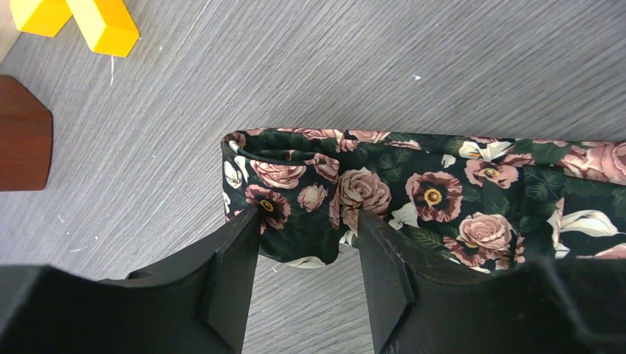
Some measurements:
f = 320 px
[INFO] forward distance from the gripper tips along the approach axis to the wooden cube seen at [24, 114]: 15 cm
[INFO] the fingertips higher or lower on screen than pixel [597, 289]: Higher
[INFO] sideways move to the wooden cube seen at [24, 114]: Left: 26 cm
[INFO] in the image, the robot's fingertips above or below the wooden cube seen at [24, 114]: Below
